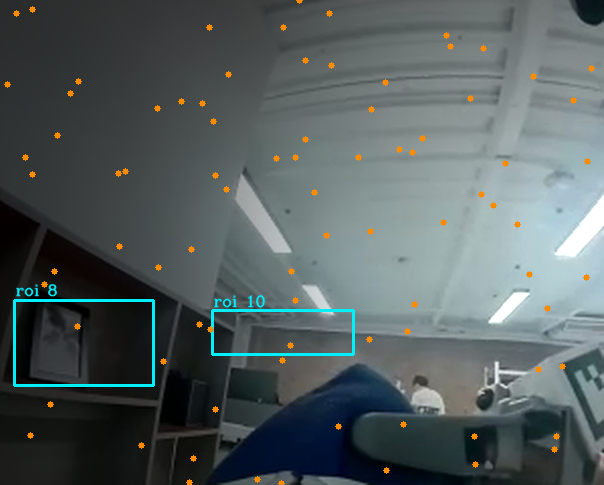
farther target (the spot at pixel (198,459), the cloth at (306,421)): the spot at pixel (198,459)
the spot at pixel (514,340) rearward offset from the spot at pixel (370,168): 2.03 metres
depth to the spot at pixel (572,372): 0.13 metres
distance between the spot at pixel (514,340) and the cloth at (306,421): 6.05 metres
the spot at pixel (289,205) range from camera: 3.15 metres
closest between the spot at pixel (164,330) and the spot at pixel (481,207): the spot at pixel (164,330)
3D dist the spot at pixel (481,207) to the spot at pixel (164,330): 2.82 metres
